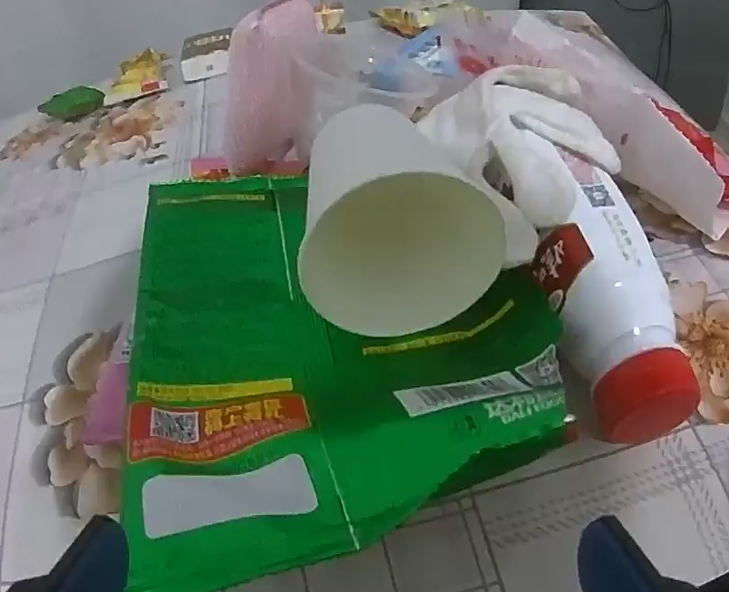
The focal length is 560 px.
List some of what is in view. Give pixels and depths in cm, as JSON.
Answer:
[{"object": "tipped white paper cup", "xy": [402, 242], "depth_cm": 19.0}, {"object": "pink bag", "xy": [266, 79], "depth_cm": 30.2}, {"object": "flat green bag", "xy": [257, 414], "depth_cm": 17.1}, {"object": "red cap", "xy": [647, 396], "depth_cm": 16.8}]

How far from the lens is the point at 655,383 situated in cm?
16.8

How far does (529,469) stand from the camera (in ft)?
0.664

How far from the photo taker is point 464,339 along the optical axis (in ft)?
0.666

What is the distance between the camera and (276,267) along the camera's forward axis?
0.250 metres

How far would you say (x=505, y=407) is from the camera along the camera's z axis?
15.8cm

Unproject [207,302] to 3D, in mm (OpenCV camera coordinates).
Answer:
(-67, 2, 234)

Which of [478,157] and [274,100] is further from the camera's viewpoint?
[274,100]

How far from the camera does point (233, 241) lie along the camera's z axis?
26.6 cm

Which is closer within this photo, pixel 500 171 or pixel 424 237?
pixel 424 237

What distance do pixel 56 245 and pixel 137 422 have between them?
0.278 metres

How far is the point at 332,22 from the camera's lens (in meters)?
0.576

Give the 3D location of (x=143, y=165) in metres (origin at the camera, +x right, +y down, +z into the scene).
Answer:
(-0.182, -0.114, 0.435)

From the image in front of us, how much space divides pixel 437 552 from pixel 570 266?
11.5cm

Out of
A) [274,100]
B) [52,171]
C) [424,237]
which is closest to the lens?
[424,237]

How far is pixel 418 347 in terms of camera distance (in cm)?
20.5

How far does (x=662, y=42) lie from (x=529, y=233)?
1.193 metres

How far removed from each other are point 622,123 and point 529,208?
9.7cm
